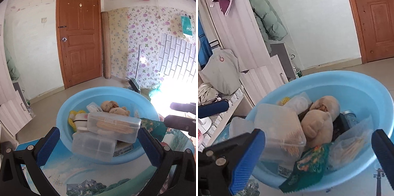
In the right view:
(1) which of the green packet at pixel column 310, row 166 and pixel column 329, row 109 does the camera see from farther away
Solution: My answer is pixel column 329, row 109.
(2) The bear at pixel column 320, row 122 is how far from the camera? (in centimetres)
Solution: That's 19.6 cm.
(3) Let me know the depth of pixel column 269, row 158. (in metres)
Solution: Somewhere near 0.187 m.
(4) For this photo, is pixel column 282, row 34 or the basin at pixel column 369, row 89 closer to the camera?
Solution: The basin at pixel column 369, row 89 is nearer.
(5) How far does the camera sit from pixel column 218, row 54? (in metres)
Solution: It's roughly 0.887 m from the lens.
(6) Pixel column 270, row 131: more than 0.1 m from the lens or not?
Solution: yes
